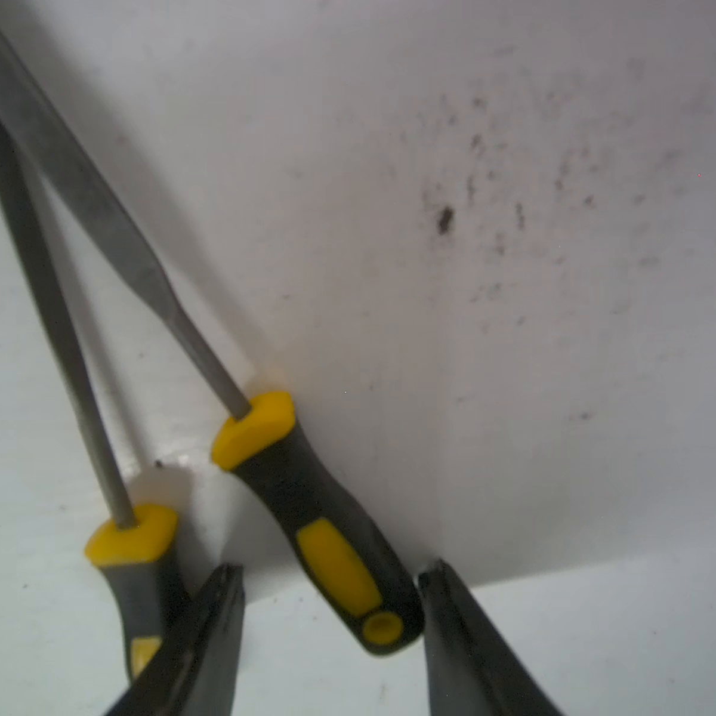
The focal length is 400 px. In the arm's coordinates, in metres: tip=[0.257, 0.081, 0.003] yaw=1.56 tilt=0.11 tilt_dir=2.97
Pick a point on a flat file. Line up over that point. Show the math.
Flat file: at (319, 527)
Where the gripper would land: (325, 585)
Offset right in the picture ≈ -0.001 m
Offset up in the picture ≈ 0.022 m
Picture right, in the arm's axes = (cos(yaw), sin(yaw)) = (cos(1.56), sin(1.56)) = (0.011, 1.000)
Picture up, in the arm's axes = (-sin(yaw), cos(yaw)) = (-1.000, 0.011)
Move = offset right × picture right + offset up × picture up = -0.001 × (0.011, 1.000) + 0.022 × (-1.000, 0.011) = (-0.022, -0.001) m
New position = tip + move = (0.257, 0.081) + (-0.022, -0.001) = (0.235, 0.080) m
Length of the move = √((-0.022)² + (-0.001)²) = 0.022 m
Lined up before moving (within 0.02 m)? 0.022 ≥ 0.02, so no
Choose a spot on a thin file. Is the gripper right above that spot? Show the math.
Thin file: at (133, 558)
Where the gripper would land: (325, 585)
Offset right in the picture ≈ -0.038 m
Offset up in the picture ≈ 0.018 m
Picture right, in the arm's axes = (cos(yaw), sin(yaw)) = (cos(1.56), sin(1.56)) = (0.011, 1.000)
Picture up, in the arm's axes = (-sin(yaw), cos(yaw)) = (-1.000, 0.011)
Move = offset right × picture right + offset up × picture up = -0.038 × (0.011, 1.000) + 0.018 × (-1.000, 0.011) = (-0.018, -0.038) m
New position = tip + move = (0.257, 0.081) + (-0.018, -0.038) = (0.239, 0.043) m
Length of the move = √((-0.018)² + (-0.038)²) = 0.042 m
Lined up (within 0.02 m)? 0.042 ≥ 0.02, so no
